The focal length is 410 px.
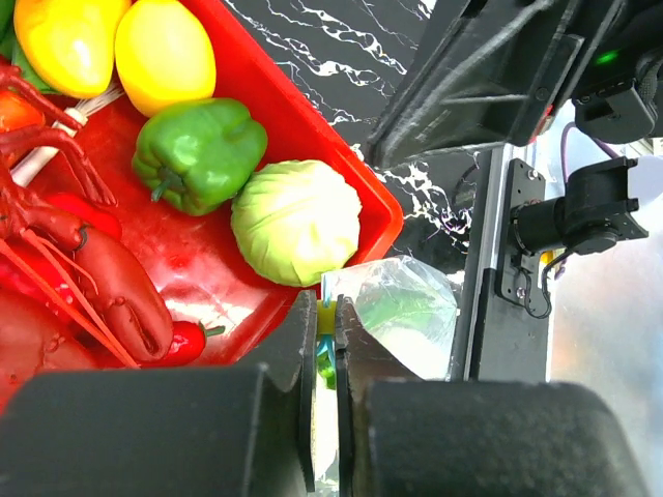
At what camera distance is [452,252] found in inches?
18.64

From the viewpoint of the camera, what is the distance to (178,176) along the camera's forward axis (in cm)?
27.0

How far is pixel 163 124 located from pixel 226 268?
12.3cm

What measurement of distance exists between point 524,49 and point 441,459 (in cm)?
19.2

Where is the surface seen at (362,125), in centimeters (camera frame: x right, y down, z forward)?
(3.1, -13.7, 43.6)

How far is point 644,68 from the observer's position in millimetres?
234

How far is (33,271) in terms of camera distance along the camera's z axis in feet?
0.63

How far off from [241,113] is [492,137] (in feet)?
0.61

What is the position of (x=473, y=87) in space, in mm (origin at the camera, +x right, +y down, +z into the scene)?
(61, -72, 174)

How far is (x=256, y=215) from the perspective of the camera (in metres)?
0.28

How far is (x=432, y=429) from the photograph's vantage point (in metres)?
0.03

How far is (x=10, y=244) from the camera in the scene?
196 millimetres

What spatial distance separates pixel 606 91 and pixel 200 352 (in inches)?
12.46

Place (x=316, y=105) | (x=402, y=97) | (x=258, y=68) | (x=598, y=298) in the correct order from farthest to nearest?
(x=598, y=298) > (x=316, y=105) > (x=258, y=68) > (x=402, y=97)

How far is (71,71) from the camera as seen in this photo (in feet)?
0.86

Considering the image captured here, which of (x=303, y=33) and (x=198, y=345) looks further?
(x=303, y=33)

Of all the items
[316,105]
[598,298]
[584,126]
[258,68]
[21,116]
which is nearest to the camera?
[21,116]

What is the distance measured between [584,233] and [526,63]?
0.32 m

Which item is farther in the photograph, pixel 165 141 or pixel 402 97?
pixel 165 141

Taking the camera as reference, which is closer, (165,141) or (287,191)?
(165,141)

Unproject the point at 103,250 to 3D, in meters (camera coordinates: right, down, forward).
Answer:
(-0.127, -0.001, 0.221)

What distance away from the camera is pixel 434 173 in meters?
0.48

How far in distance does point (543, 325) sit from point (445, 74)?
0.47 metres
